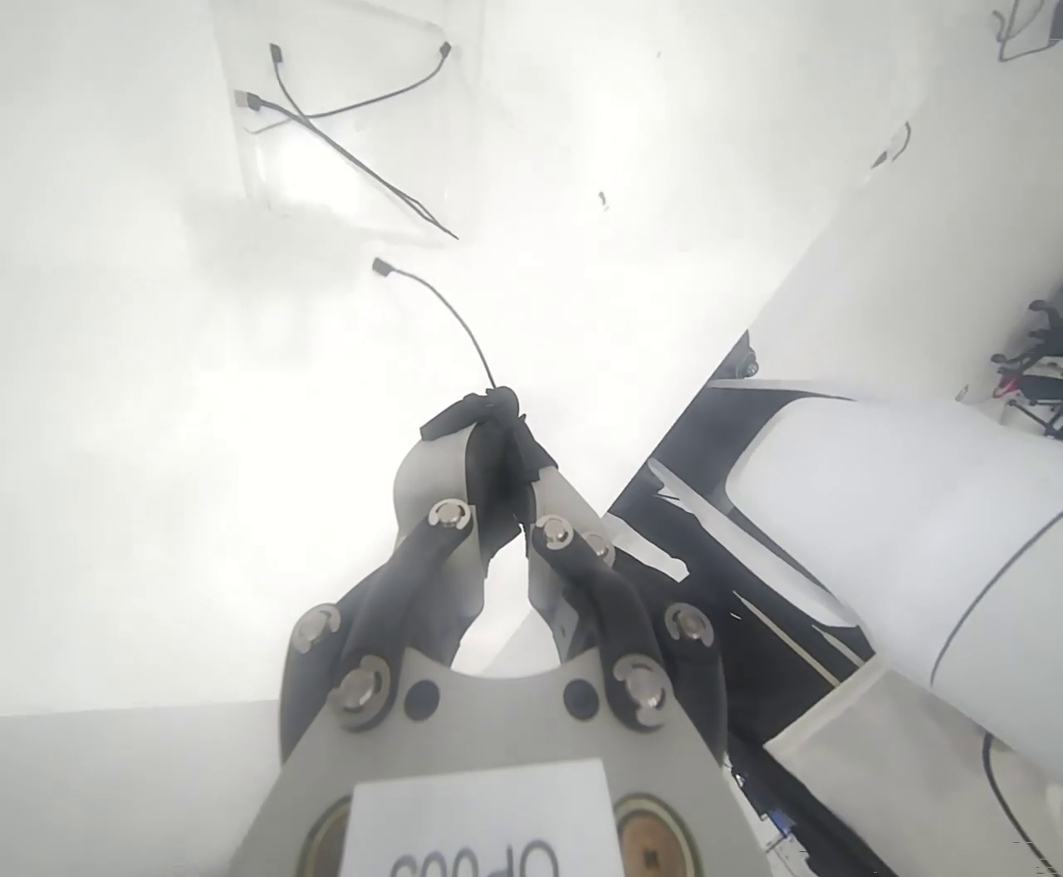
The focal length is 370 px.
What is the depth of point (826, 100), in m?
0.275
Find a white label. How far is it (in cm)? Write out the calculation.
Location: (536, 820)
Edge pixels: (350, 818), (613, 818)
Apparent span = 613 - 350 = 263 px
Physical span ≈ 3.4 cm
Distance = focal length · physical span / apparent span = 370 · 3.4 / 263 = 4.8 cm
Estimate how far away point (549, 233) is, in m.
0.239
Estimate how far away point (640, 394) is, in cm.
34.1
